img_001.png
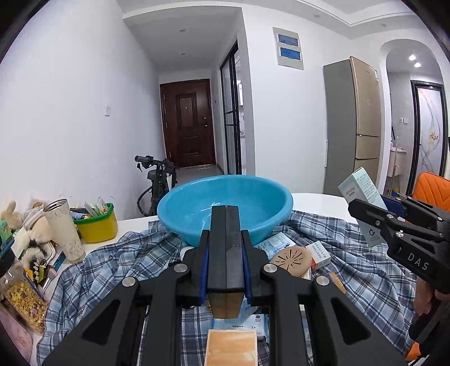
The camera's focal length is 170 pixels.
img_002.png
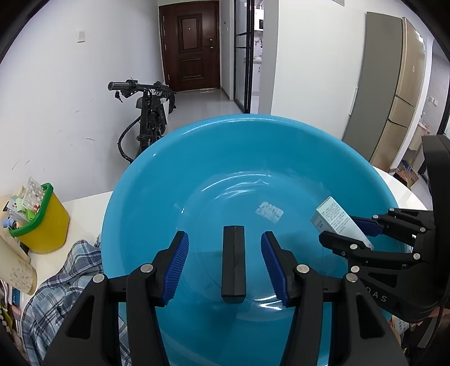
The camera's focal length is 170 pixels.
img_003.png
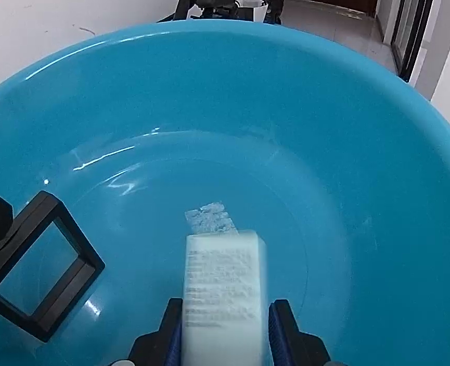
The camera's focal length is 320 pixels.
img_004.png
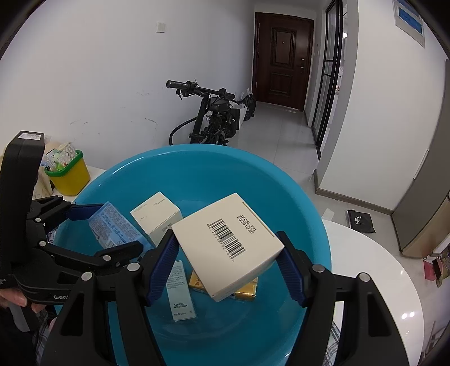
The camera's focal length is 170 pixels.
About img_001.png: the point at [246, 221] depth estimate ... 49 cm.
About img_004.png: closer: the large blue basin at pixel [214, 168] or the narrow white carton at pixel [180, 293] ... The narrow white carton.
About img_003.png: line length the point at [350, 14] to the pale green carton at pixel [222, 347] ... 381 cm.
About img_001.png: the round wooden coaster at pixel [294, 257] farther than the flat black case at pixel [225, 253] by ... 18 cm.
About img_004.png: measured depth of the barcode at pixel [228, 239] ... 10 cm.
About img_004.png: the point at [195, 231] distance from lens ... 10 cm.
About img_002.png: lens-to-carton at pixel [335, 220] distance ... 15 cm.
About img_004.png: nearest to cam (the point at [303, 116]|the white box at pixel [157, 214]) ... The white box at pixel [157, 214].
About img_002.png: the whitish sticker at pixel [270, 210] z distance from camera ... 26 cm.
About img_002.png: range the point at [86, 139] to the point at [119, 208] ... 93 cm.
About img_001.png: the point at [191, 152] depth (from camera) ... 410 cm.
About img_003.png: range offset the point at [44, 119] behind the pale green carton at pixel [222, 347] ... 13 cm.
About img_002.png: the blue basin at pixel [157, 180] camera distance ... 20 cm.
